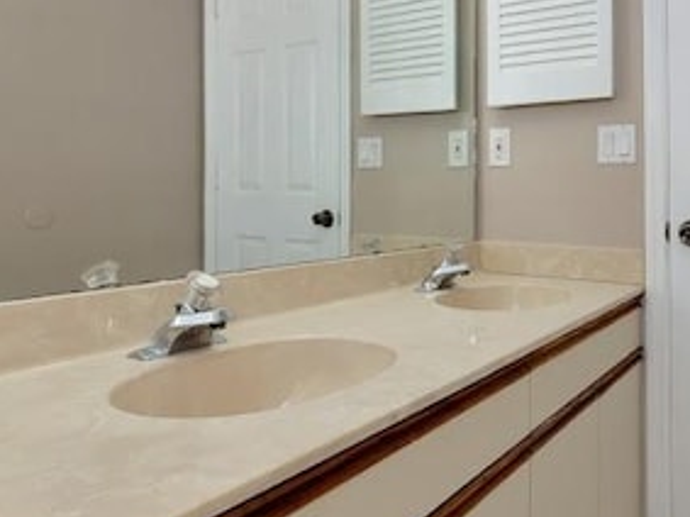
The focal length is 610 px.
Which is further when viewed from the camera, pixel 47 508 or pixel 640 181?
pixel 640 181

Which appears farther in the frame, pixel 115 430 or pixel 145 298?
pixel 145 298

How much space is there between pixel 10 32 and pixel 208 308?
51 centimetres

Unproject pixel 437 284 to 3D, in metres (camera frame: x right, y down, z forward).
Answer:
(0.26, 0.06, 1.61)

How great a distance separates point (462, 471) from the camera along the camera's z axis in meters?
0.89

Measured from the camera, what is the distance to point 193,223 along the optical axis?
4.14 feet

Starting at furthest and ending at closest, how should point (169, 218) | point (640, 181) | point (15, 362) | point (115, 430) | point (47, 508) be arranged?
point (640, 181)
point (169, 218)
point (15, 362)
point (115, 430)
point (47, 508)

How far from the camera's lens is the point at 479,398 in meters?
0.91

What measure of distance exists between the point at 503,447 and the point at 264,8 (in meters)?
1.01

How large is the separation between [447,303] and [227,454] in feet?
3.30

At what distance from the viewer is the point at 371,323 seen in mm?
1260

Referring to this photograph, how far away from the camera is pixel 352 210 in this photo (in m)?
1.59

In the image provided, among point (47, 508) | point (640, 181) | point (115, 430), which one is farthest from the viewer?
point (640, 181)

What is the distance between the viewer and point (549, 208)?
1.74m

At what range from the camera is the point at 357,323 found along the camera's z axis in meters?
1.27

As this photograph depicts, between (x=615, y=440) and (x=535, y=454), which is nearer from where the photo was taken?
(x=535, y=454)

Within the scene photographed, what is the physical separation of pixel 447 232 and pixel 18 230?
1.13 meters

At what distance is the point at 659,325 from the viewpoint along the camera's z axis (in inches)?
60.0

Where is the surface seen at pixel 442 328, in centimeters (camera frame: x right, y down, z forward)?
(20, 13, 116)

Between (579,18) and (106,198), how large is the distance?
4.21 ft

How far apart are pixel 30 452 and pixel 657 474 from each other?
1488 mm

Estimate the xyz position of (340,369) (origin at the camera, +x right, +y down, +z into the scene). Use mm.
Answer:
(8, 196, 1149)

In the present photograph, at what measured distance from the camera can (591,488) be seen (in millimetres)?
1306
